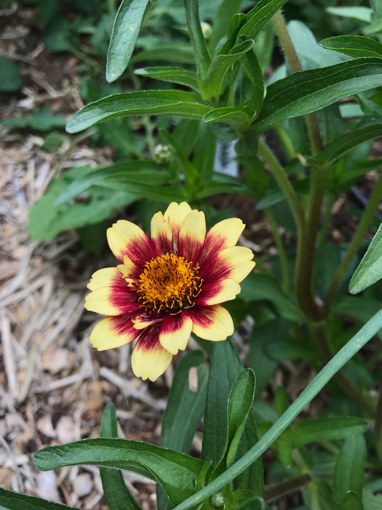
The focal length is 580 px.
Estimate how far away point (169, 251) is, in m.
0.150
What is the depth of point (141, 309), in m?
0.147
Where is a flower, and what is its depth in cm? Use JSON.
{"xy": [167, 286], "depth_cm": 14.5}
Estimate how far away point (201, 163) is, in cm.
21.1
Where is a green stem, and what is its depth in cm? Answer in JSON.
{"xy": [296, 69], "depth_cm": 16.0}
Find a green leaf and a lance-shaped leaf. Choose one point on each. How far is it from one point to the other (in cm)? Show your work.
Green leaf: at (218, 417), depth ≈ 15.0 cm
Lance-shaped leaf: at (131, 460), depth ≈ 12.8 cm
Gap across the image ≈ 2.1 cm
Depth gap = 15.0 − 12.8 = 2.2 cm
Straight-line distance = √(gap across the image² + depth gap²) = √(2.1² + 2.2²) = 3.0 cm
